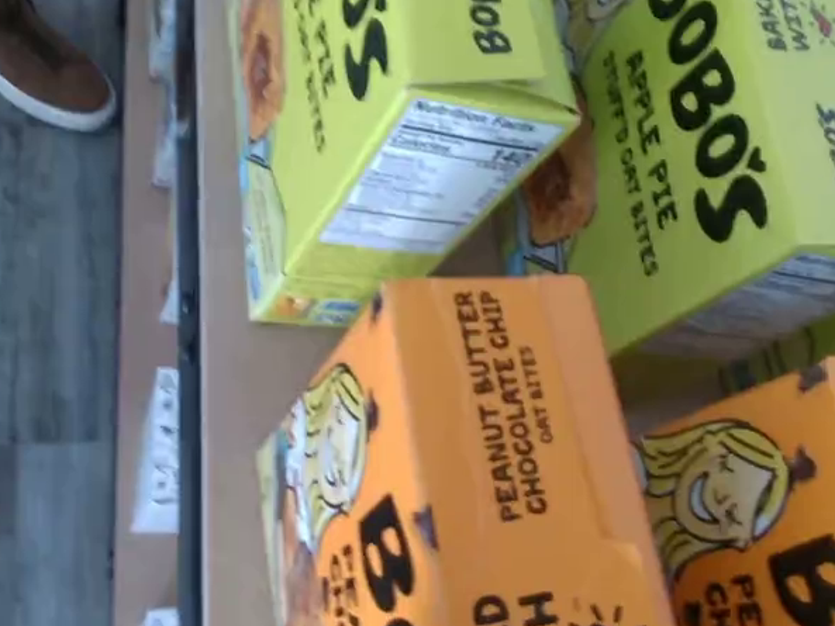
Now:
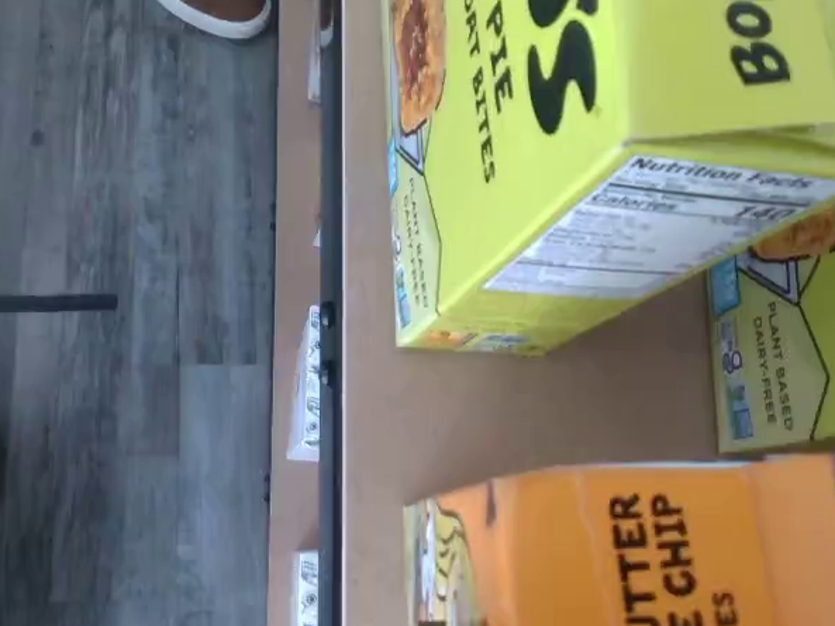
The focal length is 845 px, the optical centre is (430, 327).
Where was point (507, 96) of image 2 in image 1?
[332, 84]
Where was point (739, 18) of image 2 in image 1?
[479, 14]
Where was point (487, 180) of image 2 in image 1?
[319, 150]
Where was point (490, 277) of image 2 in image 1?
[325, 225]
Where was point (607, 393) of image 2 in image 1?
hidden
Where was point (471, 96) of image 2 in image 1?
[305, 93]
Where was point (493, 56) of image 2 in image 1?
[320, 59]
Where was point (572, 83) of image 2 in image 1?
[373, 59]
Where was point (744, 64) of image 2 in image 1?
[482, 41]
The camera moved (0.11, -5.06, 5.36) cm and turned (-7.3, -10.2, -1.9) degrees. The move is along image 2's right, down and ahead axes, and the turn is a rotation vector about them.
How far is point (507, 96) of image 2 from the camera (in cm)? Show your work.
Match in image 1: (332, 84)
Lens distortion: small
Without the rotation = (332, 84) rotated by (7.3, 10.2, 1.9) degrees = (492, -37)
Parallax in y = -37 - 96 = -133 px
Pixels from centre = -37 - 327 = -364 px
Depth = (focal length * move down - pixels from centre * move ahead) / parallax = (845 * (-5.06) - (-364) * 5.36) / (-133) = (-4275.7 - (-1951.04)) / (-133) = -2324.66 / (-133) = 17.5 cm
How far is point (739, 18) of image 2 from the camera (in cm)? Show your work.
Match in image 1: (479, 14)
Lens distortion: small
Without the rotation = (479, 14) rotated by (7.3, 10.2, 1.9) degrees = (654, -122)
Parallax in y = -122 - 18 = -140 px
Pixels from centre = -122 - 327 = -449 px
Depth = (focal length * move down - pixels from centre * move ahead) / parallax = (845 * (-5.06) - (-449) * 5.36) / (-140) = (-4275.7 - (-2406.64)) / (-140) = -1869.06 / (-140) = 13.4 cm
